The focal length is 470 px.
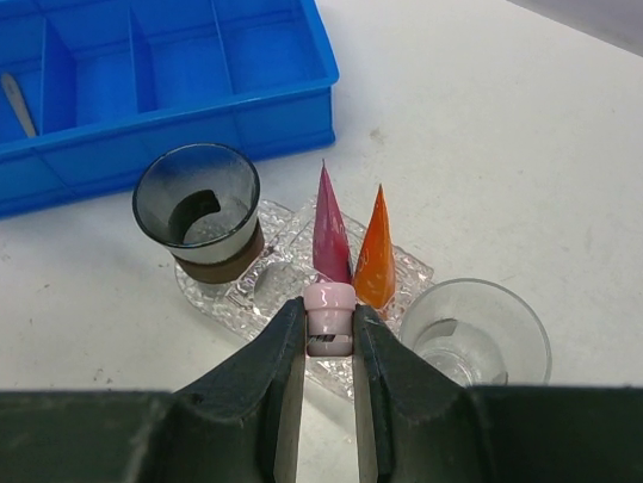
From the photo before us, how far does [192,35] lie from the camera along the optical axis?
523 millimetres

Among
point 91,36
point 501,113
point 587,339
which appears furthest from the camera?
point 91,36

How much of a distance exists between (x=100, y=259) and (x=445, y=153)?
0.33m

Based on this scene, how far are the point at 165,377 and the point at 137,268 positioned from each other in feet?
0.33

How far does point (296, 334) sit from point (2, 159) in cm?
37.0

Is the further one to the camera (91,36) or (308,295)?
(91,36)

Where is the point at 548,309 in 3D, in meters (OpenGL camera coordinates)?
(0.184, -0.055, -0.373)

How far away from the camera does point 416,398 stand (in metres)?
0.07

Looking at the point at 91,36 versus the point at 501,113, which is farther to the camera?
the point at 91,36

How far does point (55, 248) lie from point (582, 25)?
61.0 centimetres

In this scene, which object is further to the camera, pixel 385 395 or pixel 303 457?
pixel 303 457

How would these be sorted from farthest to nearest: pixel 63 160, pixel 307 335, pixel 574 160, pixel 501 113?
pixel 501 113 → pixel 574 160 → pixel 63 160 → pixel 307 335

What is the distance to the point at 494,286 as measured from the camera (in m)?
0.27

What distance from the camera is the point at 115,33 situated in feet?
1.67

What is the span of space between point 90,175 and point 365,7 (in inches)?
14.24

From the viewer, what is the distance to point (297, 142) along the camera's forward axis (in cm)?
44.6

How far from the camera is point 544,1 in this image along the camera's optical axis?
55.7 centimetres

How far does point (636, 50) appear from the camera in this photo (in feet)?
1.70

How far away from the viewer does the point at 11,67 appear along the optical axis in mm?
505

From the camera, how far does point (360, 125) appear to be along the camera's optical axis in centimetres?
47.1

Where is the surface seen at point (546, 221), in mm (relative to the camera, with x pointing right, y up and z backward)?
(201, 18, -411)

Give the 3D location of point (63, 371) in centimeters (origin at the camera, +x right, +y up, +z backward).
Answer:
(-20.2, -10.2, -37.0)

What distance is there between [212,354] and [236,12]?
367 mm
